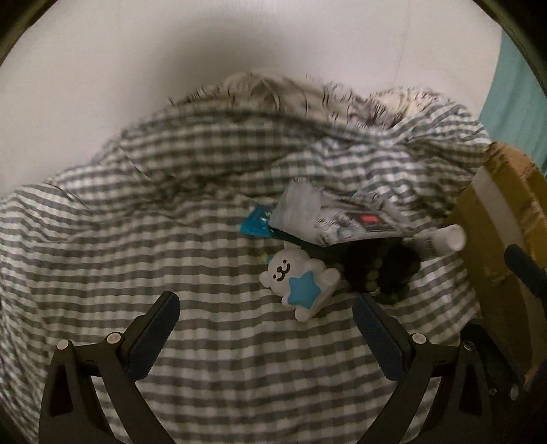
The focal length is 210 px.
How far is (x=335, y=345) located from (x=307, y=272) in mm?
60

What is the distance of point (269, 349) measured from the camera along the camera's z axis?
0.131m

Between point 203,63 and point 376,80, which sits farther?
point 376,80

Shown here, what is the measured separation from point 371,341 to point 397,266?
86 mm

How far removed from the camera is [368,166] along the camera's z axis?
0.217m

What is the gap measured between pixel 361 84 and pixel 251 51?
0.148m

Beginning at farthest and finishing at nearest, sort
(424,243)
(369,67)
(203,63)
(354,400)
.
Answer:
(369,67) → (203,63) → (424,243) → (354,400)

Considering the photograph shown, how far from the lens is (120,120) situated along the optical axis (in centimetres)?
16.6

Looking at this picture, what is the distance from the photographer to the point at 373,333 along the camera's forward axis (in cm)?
8.2

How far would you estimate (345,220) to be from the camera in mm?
110

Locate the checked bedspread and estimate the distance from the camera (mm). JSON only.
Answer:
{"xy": [137, 239], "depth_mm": 178}

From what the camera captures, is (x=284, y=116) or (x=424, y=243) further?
(x=284, y=116)

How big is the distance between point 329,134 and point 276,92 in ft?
0.248

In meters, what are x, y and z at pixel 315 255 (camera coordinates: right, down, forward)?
(0.031, 0.018, 0.143)

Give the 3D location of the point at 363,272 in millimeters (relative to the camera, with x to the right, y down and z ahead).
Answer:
(71, 31, 145)

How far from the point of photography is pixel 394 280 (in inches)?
5.71

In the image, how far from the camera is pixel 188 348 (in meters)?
0.130

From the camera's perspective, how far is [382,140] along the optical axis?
8.52 inches
